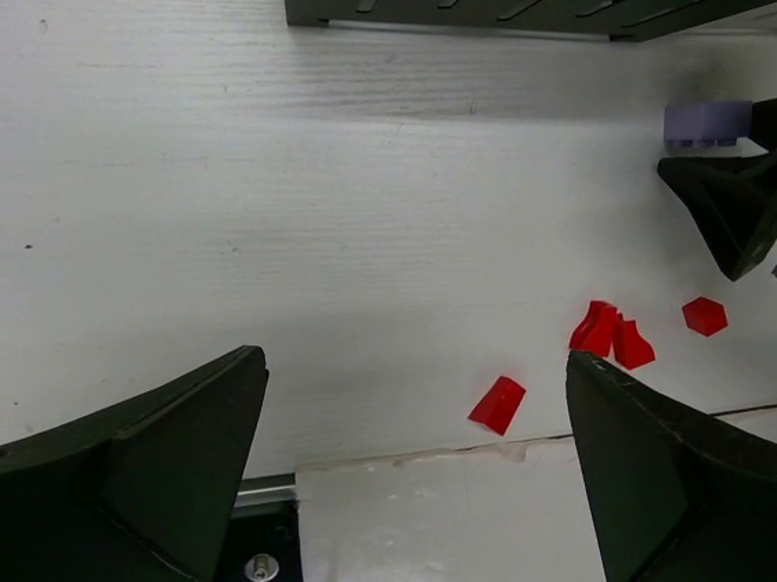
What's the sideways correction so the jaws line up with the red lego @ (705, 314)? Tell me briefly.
Should be 17.4 cm to the right.
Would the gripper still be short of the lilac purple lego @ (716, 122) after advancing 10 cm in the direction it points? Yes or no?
yes
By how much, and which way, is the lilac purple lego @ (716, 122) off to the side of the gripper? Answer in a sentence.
That's 16.1 cm to the right.
